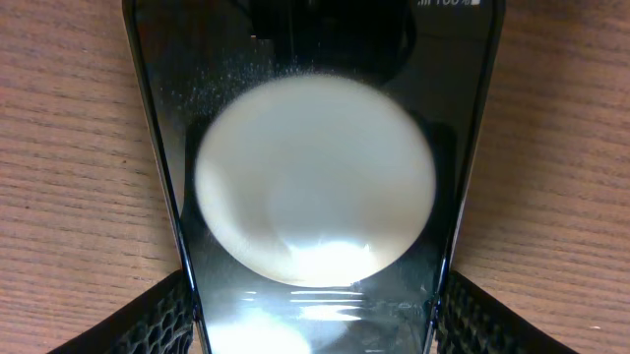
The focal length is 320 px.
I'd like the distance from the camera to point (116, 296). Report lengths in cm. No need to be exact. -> around 10 cm
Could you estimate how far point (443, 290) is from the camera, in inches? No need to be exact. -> around 3 in
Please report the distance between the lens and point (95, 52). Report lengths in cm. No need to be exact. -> around 7 cm
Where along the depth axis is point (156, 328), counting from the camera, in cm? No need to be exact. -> around 7 cm
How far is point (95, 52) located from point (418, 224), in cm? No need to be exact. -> around 8 cm
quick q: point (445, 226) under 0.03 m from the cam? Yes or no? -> no
